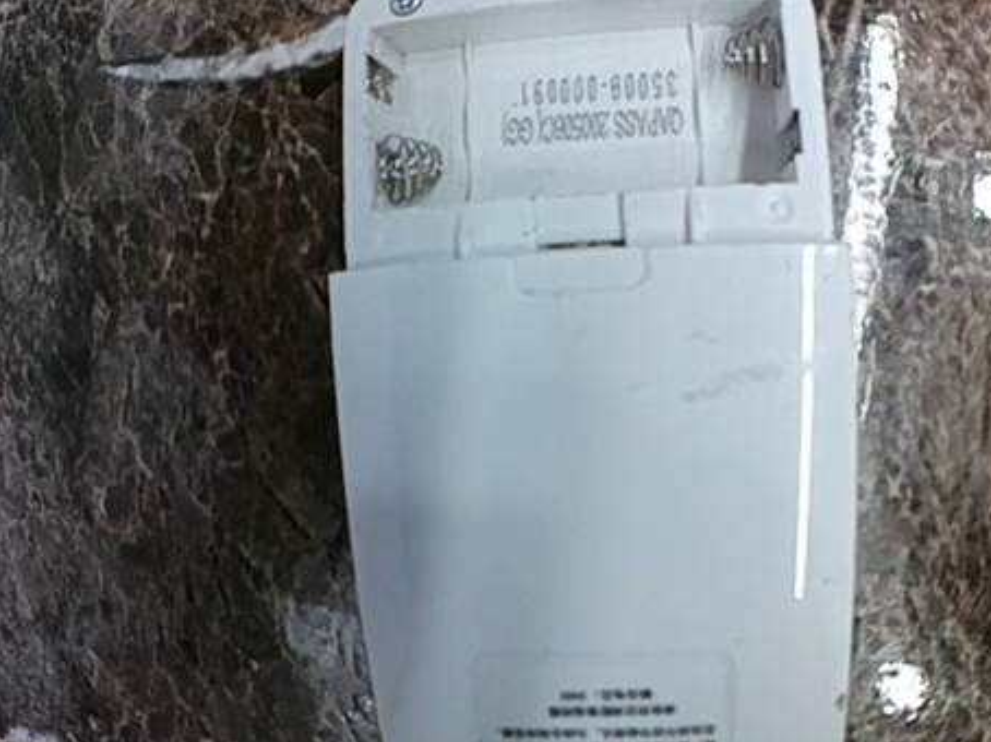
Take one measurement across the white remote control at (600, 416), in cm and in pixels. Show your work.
Real size ≈ 5.4 cm
Opposite edges: (339, 416), (856, 416)
Apparent size = 856 − 339 = 517 px
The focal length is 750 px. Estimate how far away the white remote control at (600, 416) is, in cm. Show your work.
Depth = focal length × real size ÷ apparent size = 750 × 5.4 ÷ 517 = 7.8 cm
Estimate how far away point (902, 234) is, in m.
0.097
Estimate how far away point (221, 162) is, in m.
0.095
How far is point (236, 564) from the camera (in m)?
0.103
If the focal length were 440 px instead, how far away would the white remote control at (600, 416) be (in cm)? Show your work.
Depth = focal length × real size ÷ apparent size = 440 × 5.4 ÷ 517 = 4.6 cm
